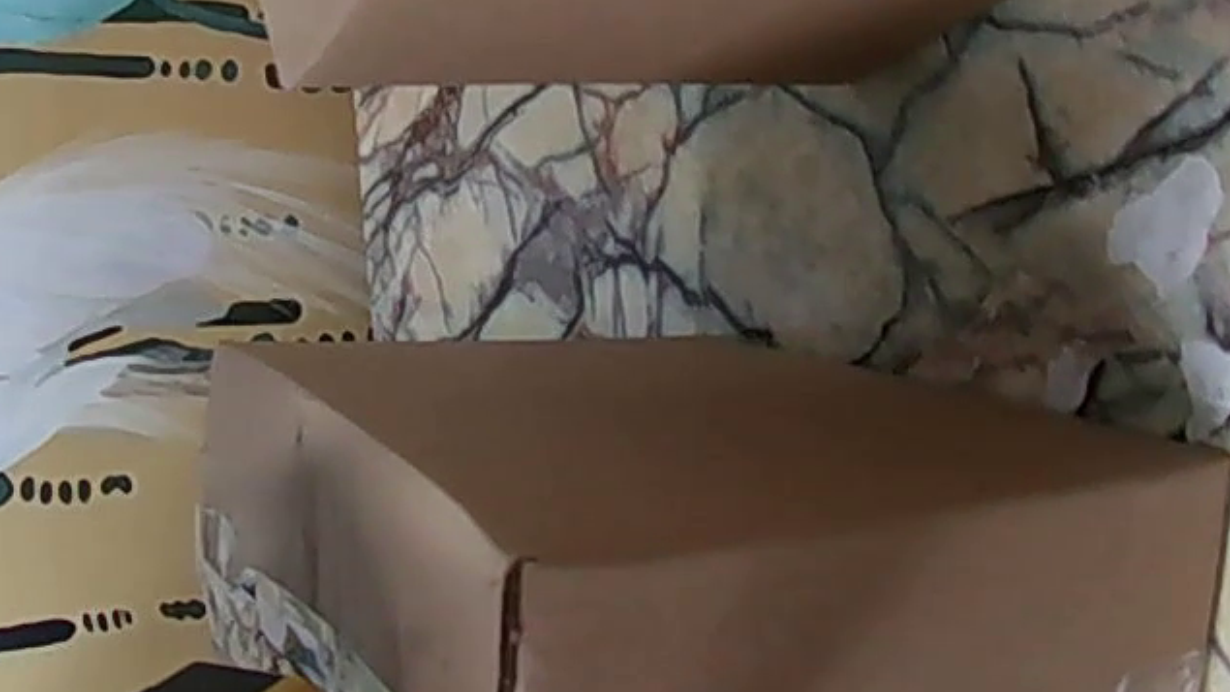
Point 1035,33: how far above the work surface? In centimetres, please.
It's 0.0cm up.
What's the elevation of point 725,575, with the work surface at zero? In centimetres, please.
Its height is 12.8cm.
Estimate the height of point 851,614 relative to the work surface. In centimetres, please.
It's 10.3cm up.
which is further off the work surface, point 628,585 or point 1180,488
It's point 628,585.
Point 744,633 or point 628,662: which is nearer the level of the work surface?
It's point 744,633.
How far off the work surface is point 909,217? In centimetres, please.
It's 0.0cm up.
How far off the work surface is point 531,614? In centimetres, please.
Its height is 15.9cm.
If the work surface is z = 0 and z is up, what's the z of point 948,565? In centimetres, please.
It's 8.3cm up.
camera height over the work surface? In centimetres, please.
The camera is at 23.1cm.
